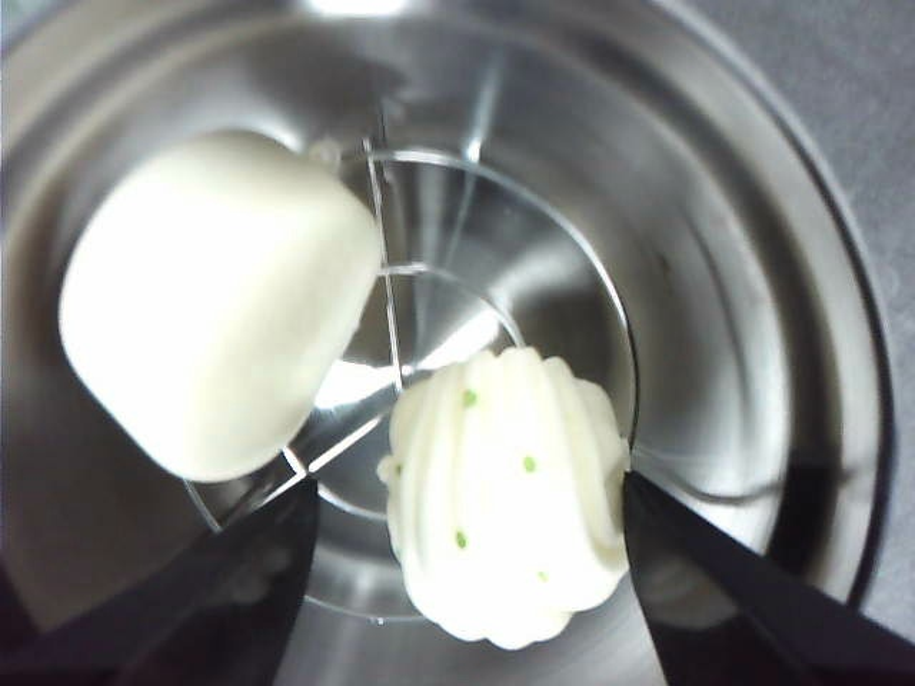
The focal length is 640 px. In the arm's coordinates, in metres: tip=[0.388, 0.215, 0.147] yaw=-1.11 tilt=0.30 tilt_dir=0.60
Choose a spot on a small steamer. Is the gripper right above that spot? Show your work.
Small steamer: at (744, 286)
Spot straight below the gripper: (474, 495)
Offset right in the picture ≈ 0.067 m
Offset up in the picture ≈ 0.041 m
Picture right, in the arm's axes = (cos(yaw), sin(yaw)) = (cos(-1.11), sin(-1.11)) = (0.445, -0.896)
Picture up, in the arm's axes = (-sin(yaw), cos(yaw)) = (0.896, 0.445)
Move = offset right * picture right + offset up * picture up = 0.067 * (0.445, -0.896) + 0.041 * (0.896, 0.445) = (0.067, -0.042) m
Goal = tip + move = (0.388, 0.215) + (0.067, -0.042) = (0.455, 0.173) m
Distance to move = sqrt(0.067^2 + (-0.042)^2) = 0.079 m
Lined up (within 0.02 m)? 0.079 >= 0.02, so no
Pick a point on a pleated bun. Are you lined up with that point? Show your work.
Pleated bun: at (509, 500)
Spot straight below the gripper: (474, 495)
Offset right in the picture ≈ 0.006 m
Offset up in the picture ≈ 0.000 m
Picture right, in the arm's axes = (cos(yaw), sin(yaw)) = (cos(-1.11), sin(-1.11)) = (0.445, -0.896)
Picture up, in the arm's axes = (-sin(yaw), cos(yaw)) = (0.896, 0.445)
Move = offset right * picture right + offset up * picture up = 0.006 * (0.445, -0.896) + 0.000 * (0.896, 0.445) = (0.003, -0.005) m
Goal = tip + move = (0.388, 0.215) + (0.003, -0.005) = (0.391, 0.210) m
Distance to move = sqrt(0.003^2 + (-0.005)^2) = 0.006 m
Lined up (within 0.02 m)? 0.006 < 0.02, so yes
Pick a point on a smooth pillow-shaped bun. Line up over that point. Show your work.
Smooth pillow-shaped bun: at (215, 300)
Spot straight below the gripper: (474, 495)
Offset right in the picture ≈ -0.042 m
Offset up in the picture ≈ 0.037 m
Picture right, in the arm's axes = (cos(yaw), sin(yaw)) = (cos(-1.11), sin(-1.11)) = (0.445, -0.896)
Picture up, in the arm's axes = (-sin(yaw), cos(yaw)) = (0.896, 0.445)
Move = offset right * picture right + offset up * picture up = -0.042 * (0.445, -0.896) + 0.037 * (0.896, 0.445) = (0.014, 0.054) m
Goal = tip + move = (0.388, 0.215) + (0.014, 0.054) = (0.402, 0.269) m
Distance to move = sqrt(0.014^2 + 0.054^2) = 0.056 m
Lined up before the move (within 0.02 m)? 0.056 >= 0.02, so no
